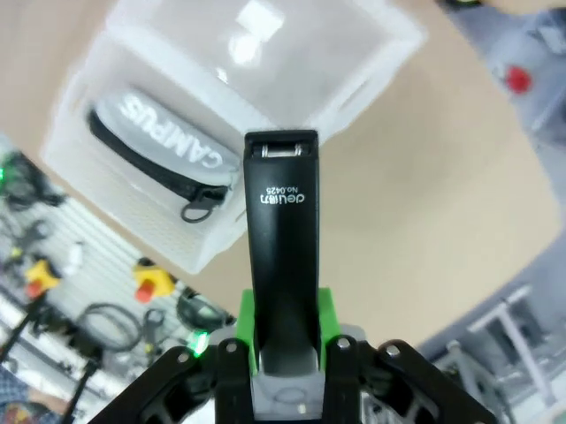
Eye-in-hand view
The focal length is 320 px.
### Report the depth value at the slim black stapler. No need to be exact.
The estimated depth of the slim black stapler from the camera is 12 centimetres.

